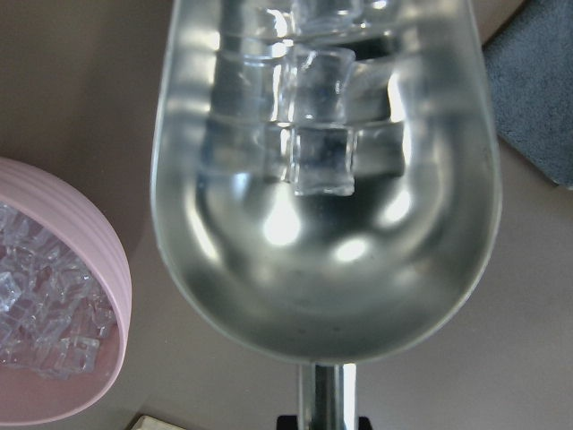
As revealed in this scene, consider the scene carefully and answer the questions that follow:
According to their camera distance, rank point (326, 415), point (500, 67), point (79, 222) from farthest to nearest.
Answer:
point (500, 67)
point (79, 222)
point (326, 415)

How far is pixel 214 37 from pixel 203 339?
0.288 metres

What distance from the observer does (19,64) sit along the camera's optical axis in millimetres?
270

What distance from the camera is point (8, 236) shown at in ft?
0.924

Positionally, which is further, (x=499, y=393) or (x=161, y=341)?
(x=499, y=393)

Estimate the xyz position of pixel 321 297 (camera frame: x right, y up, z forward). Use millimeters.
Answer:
(11, -27, 133)

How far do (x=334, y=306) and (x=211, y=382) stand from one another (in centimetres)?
33.0

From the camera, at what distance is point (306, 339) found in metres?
0.113

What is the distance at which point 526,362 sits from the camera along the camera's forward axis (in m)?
0.405

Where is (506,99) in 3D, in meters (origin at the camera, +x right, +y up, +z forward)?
(0.144, 0.075, 0.273)

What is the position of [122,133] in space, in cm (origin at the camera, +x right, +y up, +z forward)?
(-11.7, 5.6, 29.3)

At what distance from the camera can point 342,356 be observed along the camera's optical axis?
4.00 inches

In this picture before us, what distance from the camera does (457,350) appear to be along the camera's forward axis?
0.397m

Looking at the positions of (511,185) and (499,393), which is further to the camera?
(499,393)

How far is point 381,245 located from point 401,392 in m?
0.336

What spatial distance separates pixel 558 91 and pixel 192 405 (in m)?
0.425

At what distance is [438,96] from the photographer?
0.176 meters

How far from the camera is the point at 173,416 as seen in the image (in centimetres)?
43.8

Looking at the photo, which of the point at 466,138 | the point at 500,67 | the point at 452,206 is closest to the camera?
the point at 452,206

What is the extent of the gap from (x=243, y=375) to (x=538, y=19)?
1.236 feet

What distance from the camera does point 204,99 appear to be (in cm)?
19.9

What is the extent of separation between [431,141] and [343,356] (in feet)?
0.339
